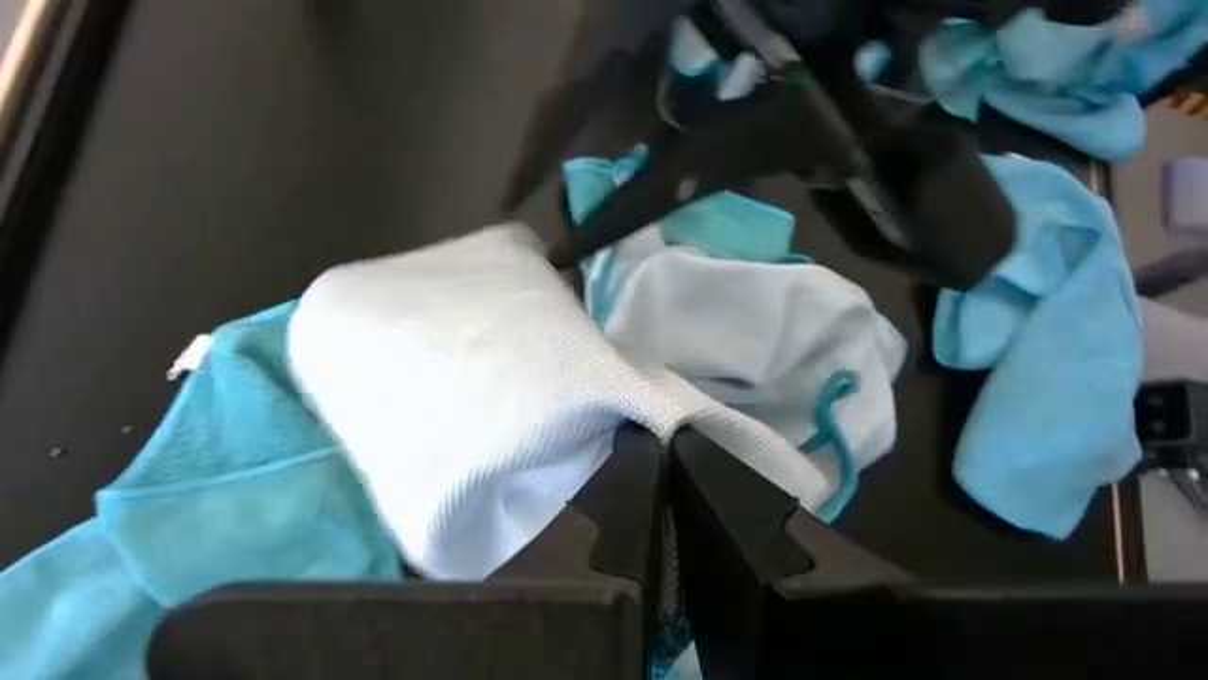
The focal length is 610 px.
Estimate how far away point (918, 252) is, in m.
0.17
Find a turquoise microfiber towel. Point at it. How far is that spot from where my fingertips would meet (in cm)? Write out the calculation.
Where the fingertips would meet: pixel (666, 453), depth ≈ 11.0 cm
Turquoise microfiber towel: pixel (1042, 323), depth ≈ 40.4 cm
Ahead = object depth − fingertip depth = 40.4 − 11.0 = 29.4 cm
Right of the fingertips ≈ 27.9 cm
Down from the fingertips ≈ -3.4 cm
Total distance = √(ahead² + right² + down²) = √(29.4² + 27.9² + (-3.4)²) = 40.7 cm
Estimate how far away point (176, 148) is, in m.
0.36
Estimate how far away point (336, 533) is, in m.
0.32
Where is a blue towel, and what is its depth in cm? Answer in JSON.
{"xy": [236, 503], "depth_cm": 30.6}
